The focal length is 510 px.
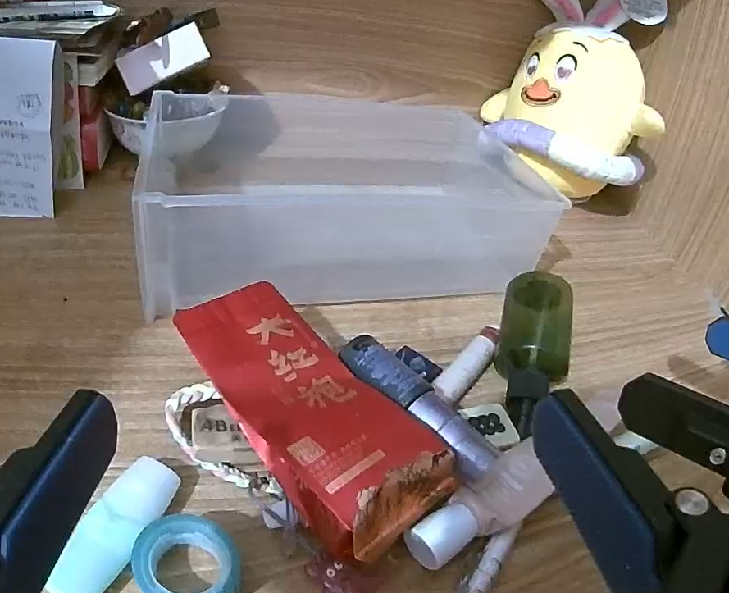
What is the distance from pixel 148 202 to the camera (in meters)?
0.216

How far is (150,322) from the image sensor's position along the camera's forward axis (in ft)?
0.860

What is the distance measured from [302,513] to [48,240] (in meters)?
0.257

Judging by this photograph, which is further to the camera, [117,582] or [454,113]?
[454,113]

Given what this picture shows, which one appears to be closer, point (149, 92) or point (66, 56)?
point (66, 56)

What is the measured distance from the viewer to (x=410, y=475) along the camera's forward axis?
0.580ft

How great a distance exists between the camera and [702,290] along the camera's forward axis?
0.399m

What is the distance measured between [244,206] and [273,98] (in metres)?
0.162

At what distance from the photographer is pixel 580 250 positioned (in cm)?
41.6

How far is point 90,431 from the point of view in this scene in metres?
0.090

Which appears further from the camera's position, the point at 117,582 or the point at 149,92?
the point at 149,92

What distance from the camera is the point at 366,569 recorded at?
17.8 cm

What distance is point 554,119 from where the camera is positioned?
415 millimetres

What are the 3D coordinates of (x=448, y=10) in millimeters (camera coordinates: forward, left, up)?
(453, -91, 290)

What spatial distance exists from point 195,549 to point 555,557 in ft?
0.500

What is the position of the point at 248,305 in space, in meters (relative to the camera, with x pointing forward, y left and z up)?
(0.232, 0.054, -0.005)

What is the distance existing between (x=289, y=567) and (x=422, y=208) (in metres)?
0.190

